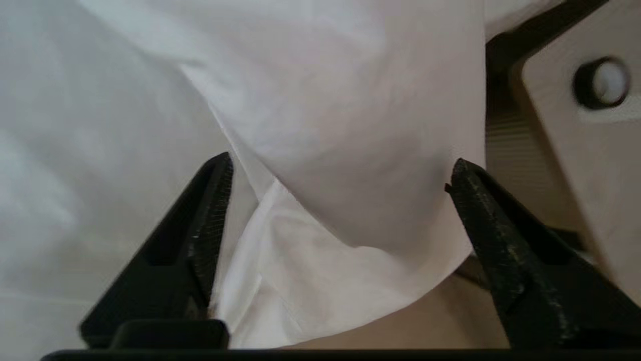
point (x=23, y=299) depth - 14.2 cm
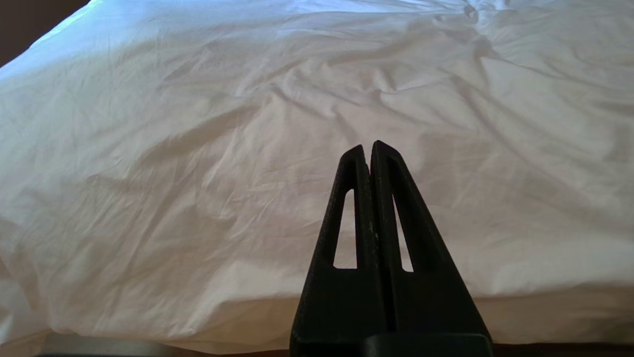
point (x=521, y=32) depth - 45.3 cm
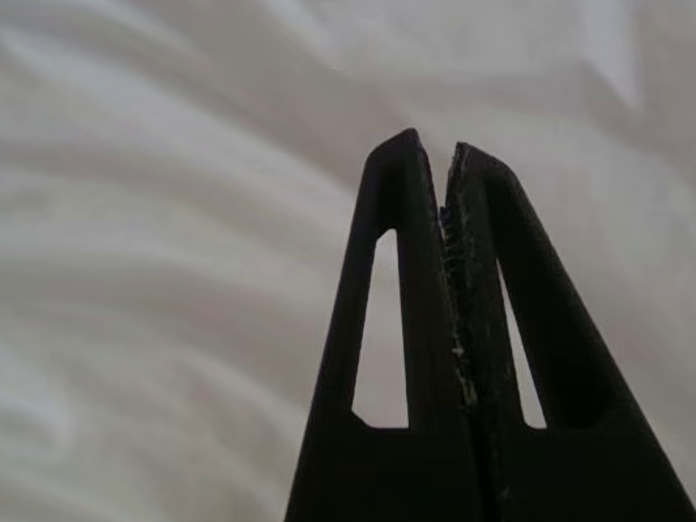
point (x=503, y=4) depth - 35.6 cm
